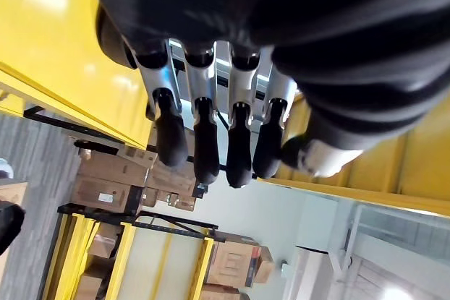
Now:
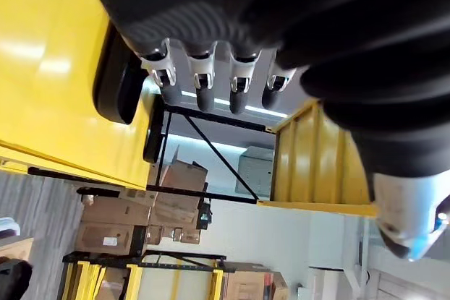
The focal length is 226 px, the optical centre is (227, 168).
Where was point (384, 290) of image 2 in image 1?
[363, 277]
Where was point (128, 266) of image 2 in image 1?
[122, 224]
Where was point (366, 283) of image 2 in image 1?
[348, 267]
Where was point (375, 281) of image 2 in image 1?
[356, 267]
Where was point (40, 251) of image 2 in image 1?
[35, 198]
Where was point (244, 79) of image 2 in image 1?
moved
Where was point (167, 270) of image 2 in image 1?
[160, 232]
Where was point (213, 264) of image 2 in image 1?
[204, 232]
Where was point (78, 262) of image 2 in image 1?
[73, 214]
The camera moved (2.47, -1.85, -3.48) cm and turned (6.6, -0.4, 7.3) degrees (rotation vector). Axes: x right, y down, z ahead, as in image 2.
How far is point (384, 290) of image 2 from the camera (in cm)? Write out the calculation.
Same point in image 1: (363, 277)
Lens distortion: small
With the camera's turn undone = (363, 277) rotated by (-6.6, 0.4, -7.3) degrees = (389, 292)
Disparity in x = 389 - 384 = 5 px, too small to triangulate
Depth ~ 218.5 cm
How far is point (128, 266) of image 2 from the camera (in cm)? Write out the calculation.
Same point in image 1: (122, 224)
Lens distortion: small
With the camera's turn undone = (122, 224) rotated by (-6.6, 0.4, -7.3) degrees = (130, 266)
Disparity in x = 130 - 128 = 2 px, too small to triangulate
Depth ~ 183.7 cm
